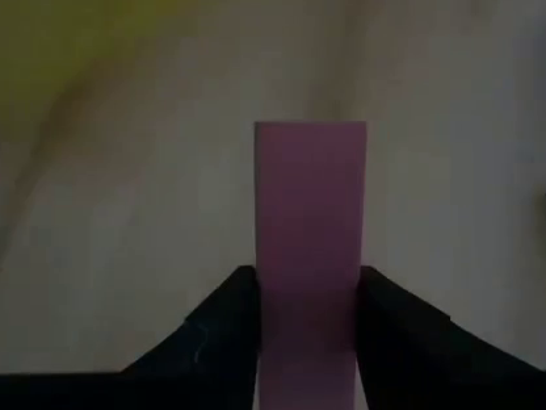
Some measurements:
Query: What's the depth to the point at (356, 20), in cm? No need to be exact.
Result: 24 cm, roughly.
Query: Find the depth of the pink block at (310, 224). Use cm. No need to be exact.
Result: About 9 cm.
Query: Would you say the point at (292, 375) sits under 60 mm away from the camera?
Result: no
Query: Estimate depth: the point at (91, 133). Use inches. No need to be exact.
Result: That's 8 in.
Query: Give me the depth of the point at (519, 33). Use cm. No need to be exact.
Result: Maybe 27 cm.
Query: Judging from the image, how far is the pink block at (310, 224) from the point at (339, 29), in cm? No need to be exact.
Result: That's roughly 19 cm.
